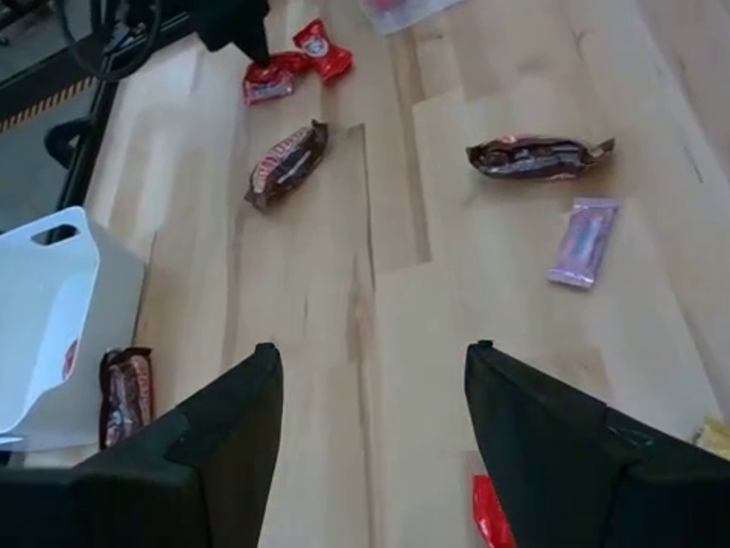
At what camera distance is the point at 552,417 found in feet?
0.241

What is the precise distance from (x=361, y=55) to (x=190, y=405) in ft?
1.545

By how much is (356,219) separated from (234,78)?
0.280m

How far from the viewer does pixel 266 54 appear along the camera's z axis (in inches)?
18.80

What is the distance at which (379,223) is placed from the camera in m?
0.380

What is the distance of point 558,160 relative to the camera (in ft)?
1.060

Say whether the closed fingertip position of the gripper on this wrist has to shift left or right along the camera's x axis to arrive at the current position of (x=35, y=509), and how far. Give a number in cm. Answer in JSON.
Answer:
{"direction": "left", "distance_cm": 2.7}

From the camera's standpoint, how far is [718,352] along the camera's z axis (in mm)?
260

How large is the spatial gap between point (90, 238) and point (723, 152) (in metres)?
0.458

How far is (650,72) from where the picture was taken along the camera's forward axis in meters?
0.351

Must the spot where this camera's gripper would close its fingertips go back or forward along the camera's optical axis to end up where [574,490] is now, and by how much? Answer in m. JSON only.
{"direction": "back", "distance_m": 0.041}

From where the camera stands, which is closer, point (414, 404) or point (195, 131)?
point (414, 404)

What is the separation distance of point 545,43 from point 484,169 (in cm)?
13.9

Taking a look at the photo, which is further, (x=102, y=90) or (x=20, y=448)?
(x=102, y=90)

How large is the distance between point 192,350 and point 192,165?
0.216 metres

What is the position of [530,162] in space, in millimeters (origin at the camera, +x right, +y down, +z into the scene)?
(108, -73, 331)

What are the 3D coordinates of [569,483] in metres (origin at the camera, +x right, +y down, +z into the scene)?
(0.028, 0.029, 0.070)

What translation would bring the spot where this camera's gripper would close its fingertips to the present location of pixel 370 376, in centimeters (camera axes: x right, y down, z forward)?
(0.1, 4.8, 21.6)

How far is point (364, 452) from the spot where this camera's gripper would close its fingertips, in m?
0.214

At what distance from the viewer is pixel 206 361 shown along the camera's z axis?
383 millimetres

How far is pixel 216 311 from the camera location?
15.86 inches

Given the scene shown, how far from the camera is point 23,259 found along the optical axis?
0.458 m

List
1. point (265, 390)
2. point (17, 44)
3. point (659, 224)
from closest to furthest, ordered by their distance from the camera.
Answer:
point (265, 390) → point (659, 224) → point (17, 44)

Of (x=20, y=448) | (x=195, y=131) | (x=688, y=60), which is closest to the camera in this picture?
(x=688, y=60)

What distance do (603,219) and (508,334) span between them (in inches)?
3.58

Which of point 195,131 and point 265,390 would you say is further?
point 195,131

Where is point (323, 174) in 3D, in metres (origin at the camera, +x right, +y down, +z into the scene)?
(-0.037, -0.086, 0.427)
